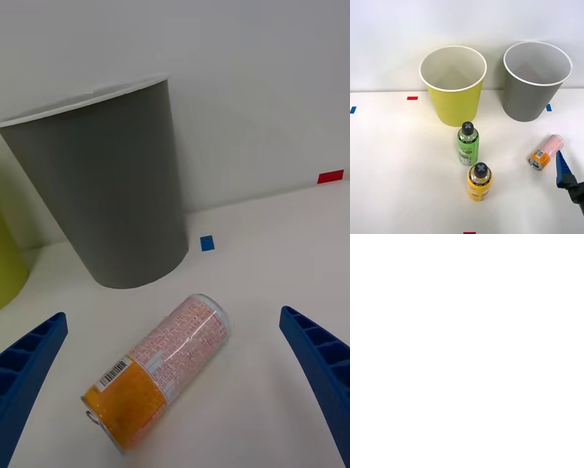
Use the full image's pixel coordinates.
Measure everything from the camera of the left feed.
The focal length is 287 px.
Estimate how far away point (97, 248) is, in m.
0.349
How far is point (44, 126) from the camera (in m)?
0.252
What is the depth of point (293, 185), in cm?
51.1
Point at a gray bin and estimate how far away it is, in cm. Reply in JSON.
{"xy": [110, 190], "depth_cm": 30.1}
